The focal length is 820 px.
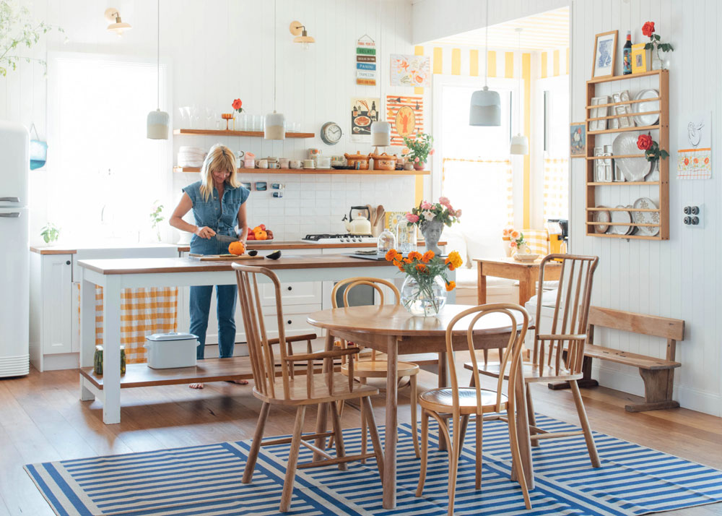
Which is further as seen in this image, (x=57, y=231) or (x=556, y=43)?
(x=556, y=43)

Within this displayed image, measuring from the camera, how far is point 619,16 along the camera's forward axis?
17.1 feet

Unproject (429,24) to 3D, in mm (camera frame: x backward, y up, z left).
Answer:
(-7504, 2135, -630)

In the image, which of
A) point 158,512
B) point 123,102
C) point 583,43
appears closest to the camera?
point 158,512

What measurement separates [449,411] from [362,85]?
496cm

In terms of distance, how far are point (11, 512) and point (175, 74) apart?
4.48 metres

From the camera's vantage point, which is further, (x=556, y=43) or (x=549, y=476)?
(x=556, y=43)

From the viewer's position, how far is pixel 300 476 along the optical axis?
11.8 feet

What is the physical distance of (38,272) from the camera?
233 inches

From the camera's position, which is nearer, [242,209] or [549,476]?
[549,476]

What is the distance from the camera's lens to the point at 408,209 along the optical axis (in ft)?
25.9

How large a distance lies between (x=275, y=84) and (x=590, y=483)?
4795 millimetres

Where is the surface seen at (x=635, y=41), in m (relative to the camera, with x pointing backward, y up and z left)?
(-5.11, 1.34, -1.71)

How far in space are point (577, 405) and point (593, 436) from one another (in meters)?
0.50

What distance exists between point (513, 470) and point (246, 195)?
2.74m

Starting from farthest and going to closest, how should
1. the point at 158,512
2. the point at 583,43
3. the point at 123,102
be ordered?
the point at 123,102 → the point at 583,43 → the point at 158,512

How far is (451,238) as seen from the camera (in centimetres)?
803

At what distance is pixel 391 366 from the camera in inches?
127

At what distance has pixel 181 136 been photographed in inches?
272

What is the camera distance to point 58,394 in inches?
200

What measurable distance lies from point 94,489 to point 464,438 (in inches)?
66.3

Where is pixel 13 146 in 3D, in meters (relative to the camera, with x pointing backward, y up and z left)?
(-5.49, 0.75, 2.32)

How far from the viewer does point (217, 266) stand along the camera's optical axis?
15.0ft
